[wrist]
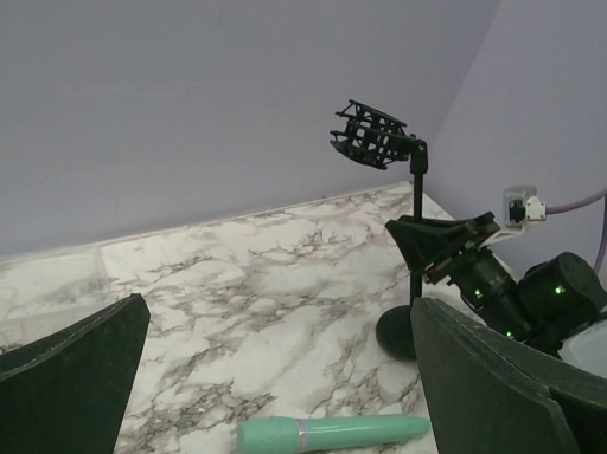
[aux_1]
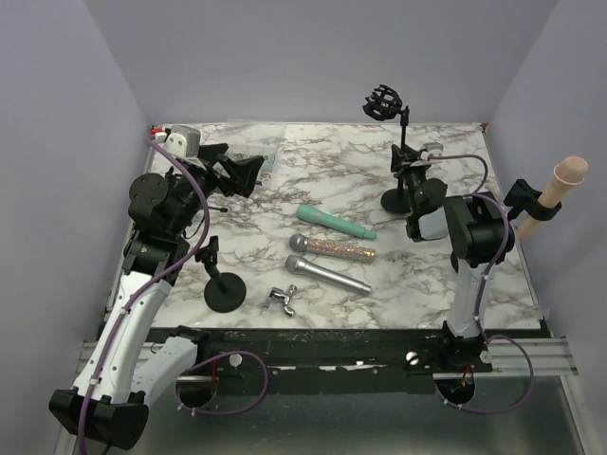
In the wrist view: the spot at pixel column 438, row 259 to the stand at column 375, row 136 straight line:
168mm.
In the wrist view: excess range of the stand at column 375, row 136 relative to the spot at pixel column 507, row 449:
442mm.
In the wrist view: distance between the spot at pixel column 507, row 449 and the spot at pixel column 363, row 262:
718mm.
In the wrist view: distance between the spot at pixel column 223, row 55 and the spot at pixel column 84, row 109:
188mm.
